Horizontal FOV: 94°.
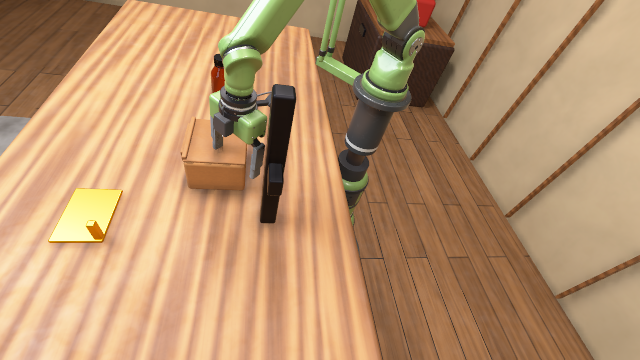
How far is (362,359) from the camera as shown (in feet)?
1.77

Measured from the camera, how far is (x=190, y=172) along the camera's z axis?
2.164 feet

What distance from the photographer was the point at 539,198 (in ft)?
5.74

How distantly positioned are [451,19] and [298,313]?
288.4cm

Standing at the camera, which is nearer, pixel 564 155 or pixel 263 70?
pixel 263 70

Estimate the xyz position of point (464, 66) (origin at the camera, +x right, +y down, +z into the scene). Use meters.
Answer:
(1.170, -0.919, 2.423)

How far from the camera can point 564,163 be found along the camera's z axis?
156.1 cm

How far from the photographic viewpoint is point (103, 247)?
57.6 centimetres

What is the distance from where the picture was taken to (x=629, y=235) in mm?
1331

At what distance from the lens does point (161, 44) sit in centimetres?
109.5

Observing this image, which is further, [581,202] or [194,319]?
[581,202]

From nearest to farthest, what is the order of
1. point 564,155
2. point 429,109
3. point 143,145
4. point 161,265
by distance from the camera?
point 161,265, point 143,145, point 564,155, point 429,109

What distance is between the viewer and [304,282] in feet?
2.01

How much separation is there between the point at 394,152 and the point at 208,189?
66.82 inches

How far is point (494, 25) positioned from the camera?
2138mm

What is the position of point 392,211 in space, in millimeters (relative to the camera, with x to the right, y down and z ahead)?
(437, 190, 1805)

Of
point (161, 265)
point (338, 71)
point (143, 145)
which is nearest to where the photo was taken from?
point (161, 265)

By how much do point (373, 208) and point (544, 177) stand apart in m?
0.99

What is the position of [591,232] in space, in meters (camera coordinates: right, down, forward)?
(1.341, 0.259, 1.478)

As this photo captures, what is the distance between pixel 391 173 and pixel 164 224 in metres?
1.62

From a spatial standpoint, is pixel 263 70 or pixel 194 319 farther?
pixel 263 70

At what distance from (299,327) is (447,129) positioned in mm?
2392

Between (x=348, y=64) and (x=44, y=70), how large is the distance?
7.478 ft
